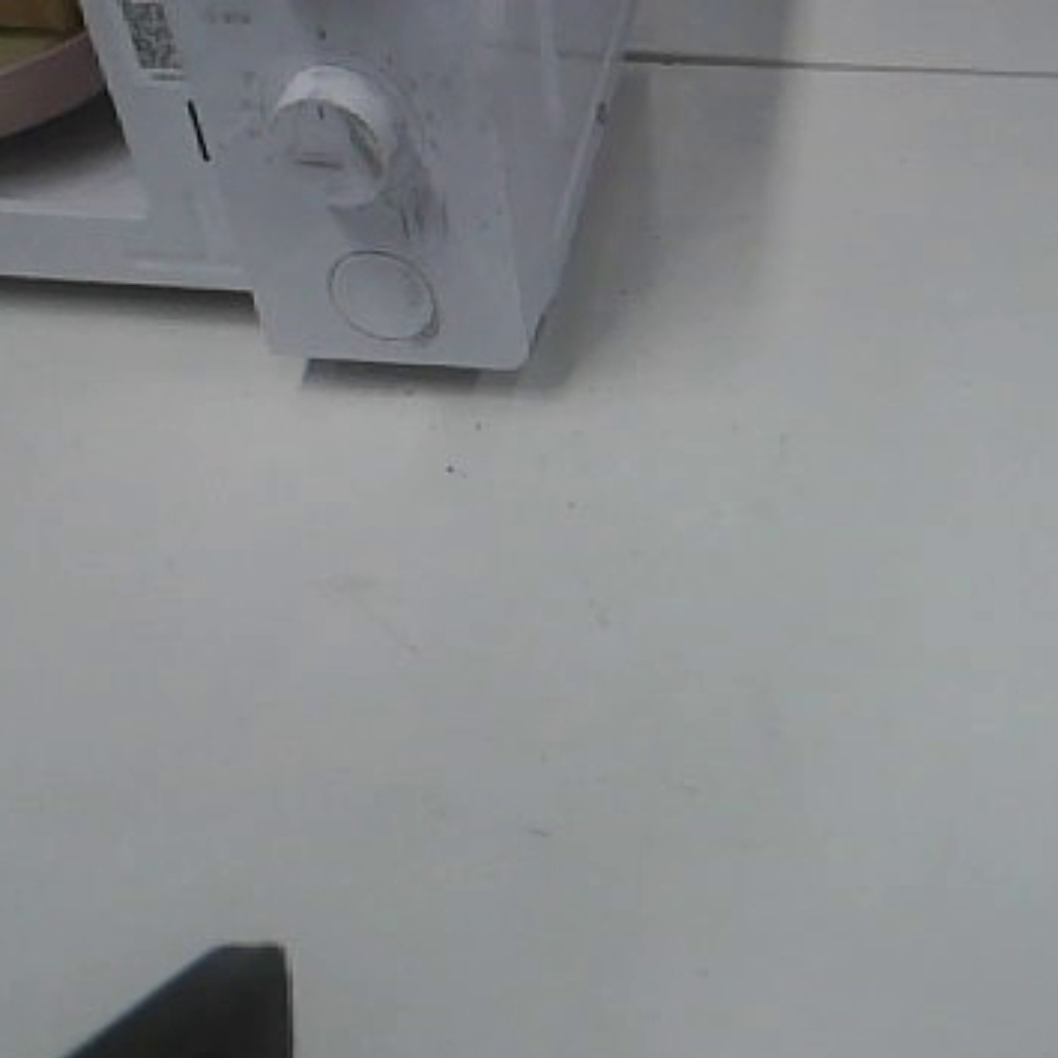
Is the horizontal gap from the round pink plate near (4, 103) to the left edge bigger than half the image width?
1: no
2: yes
Answer:
1
If the robot shifts sideways to the camera's left, does it go away from or toward the microwave near (369, 165)?
1: away from
2: toward
Answer:
2
